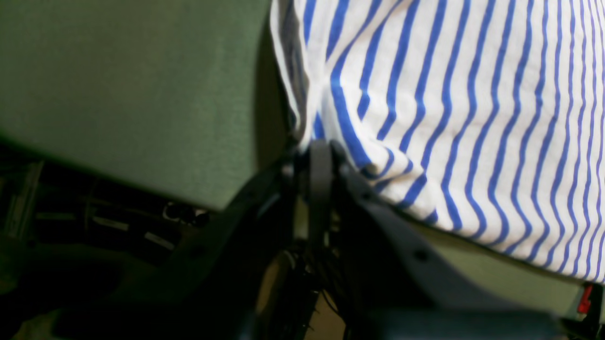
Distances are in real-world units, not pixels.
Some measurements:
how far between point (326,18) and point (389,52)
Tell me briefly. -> Best guess: 4.4 cm.
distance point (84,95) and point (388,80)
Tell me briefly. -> Roughly 15.4 cm.
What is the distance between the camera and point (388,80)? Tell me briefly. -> 15.0 cm or so.
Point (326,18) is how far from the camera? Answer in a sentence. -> It's 13.1 cm away.
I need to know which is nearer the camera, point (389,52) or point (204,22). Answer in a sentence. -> Point (204,22) sits closer.
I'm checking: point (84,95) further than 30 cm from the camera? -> No
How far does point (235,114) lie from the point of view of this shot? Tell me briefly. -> Estimated at 13.1 cm.
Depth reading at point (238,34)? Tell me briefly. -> 13.0 cm from the camera.
